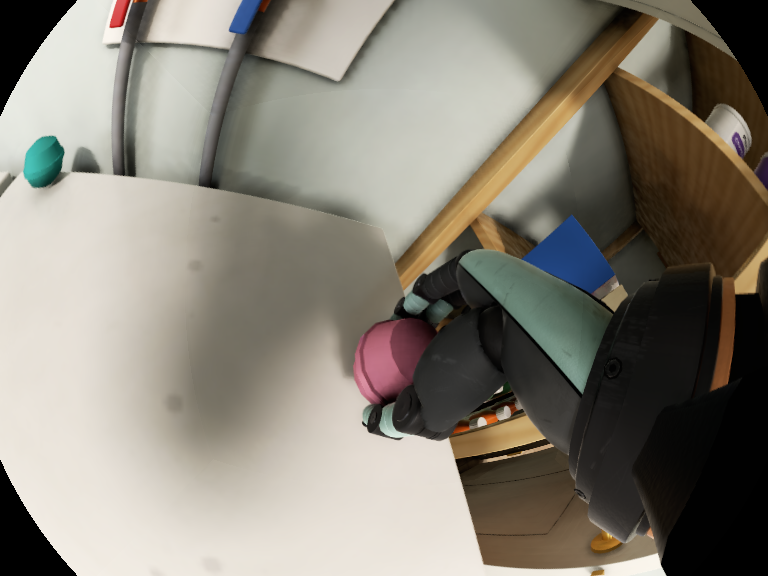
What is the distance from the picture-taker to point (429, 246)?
1.500 ft

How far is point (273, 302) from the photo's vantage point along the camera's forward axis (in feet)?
0.66

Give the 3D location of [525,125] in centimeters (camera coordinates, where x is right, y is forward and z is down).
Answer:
(21.8, 29.1, -25.0)

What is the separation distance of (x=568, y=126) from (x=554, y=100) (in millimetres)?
103

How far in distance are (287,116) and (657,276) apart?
1277mm

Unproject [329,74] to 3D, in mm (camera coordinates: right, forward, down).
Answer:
(-60, 204, -234)

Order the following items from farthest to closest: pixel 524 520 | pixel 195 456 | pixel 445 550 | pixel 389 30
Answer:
pixel 524 520
pixel 389 30
pixel 445 550
pixel 195 456

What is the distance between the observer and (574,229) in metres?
0.28

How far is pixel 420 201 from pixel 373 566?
475mm

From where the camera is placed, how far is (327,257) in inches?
10.55

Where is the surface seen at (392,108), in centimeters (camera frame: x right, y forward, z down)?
(1.1, 26.7, -22.9)

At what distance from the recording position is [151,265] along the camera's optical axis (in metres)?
0.15

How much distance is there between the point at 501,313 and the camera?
0.07m

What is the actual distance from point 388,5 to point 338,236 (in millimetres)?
283

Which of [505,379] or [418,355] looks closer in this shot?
[505,379]

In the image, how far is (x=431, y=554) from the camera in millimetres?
125

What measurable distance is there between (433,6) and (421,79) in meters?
0.10

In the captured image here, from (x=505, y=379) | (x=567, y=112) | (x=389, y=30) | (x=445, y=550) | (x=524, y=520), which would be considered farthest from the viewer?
(x=524, y=520)

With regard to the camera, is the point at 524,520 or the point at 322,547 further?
the point at 524,520

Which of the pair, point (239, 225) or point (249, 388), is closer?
point (249, 388)

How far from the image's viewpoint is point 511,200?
45.2 cm

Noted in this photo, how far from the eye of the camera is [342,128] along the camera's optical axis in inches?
10.91

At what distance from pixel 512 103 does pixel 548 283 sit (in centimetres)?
37.3
